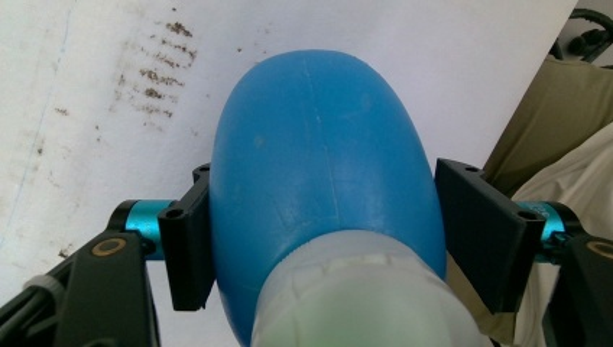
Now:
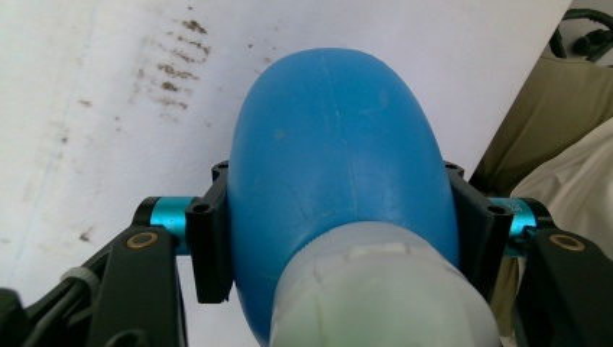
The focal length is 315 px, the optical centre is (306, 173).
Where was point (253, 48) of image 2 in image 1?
[242, 52]
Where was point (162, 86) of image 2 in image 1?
[145, 93]
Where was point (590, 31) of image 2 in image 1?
[586, 31]
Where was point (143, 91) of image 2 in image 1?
[125, 99]
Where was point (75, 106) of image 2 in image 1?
[51, 115]
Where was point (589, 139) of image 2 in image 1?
[590, 143]
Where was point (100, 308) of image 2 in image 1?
on the gripper
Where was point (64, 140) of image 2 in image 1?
[39, 152]
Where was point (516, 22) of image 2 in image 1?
[520, 24]
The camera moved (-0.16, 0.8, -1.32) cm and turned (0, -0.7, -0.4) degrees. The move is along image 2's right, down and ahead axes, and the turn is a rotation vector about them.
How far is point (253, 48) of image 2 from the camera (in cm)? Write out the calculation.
Match in image 1: (242, 52)
Lens distortion: small
Corrected for the turn = (242, 52) rotated by (0, 0.7, 0.4) degrees = (247, 52)
Shift in x = 247 - 253 = -6 px, too small to triangulate
Depth by eye ~ 22.2 cm
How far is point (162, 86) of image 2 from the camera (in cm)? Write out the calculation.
Match in image 1: (145, 93)
Lens distortion: small
Corrected for the turn = (145, 93) rotated by (0, 0.7, 0.4) degrees = (150, 92)
Shift in x = 150 - 162 = -12 px
Pixels from centre = 150 - 306 = -156 px
Depth = (focal length * move right - pixels from centre * move ahead) / shift = (315 * (-0.16) - (-156) * (-1.32)) / (-12) = (-50.4 - 205.92) / (-12) = -256.32 / (-12) = 21.4 cm
